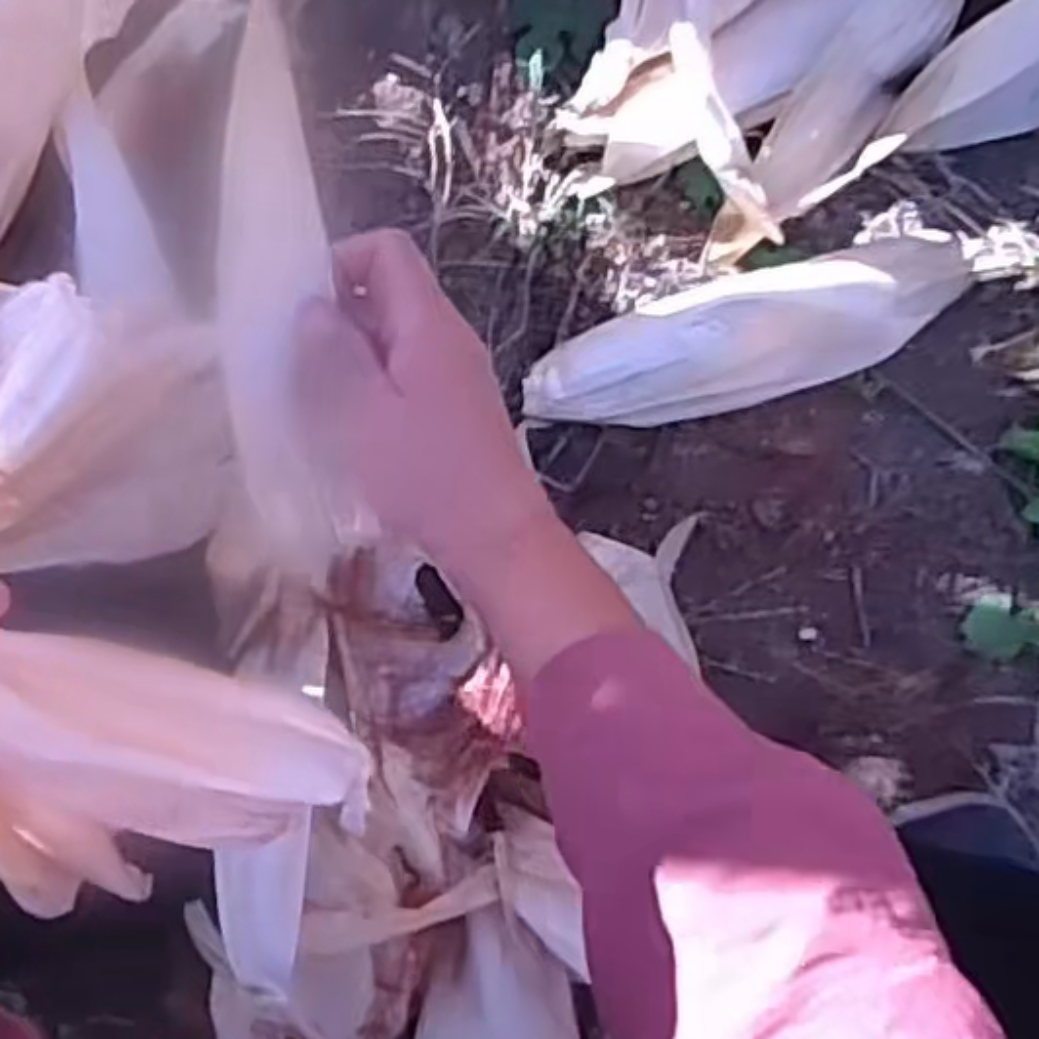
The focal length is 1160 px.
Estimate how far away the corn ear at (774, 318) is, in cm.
64.3
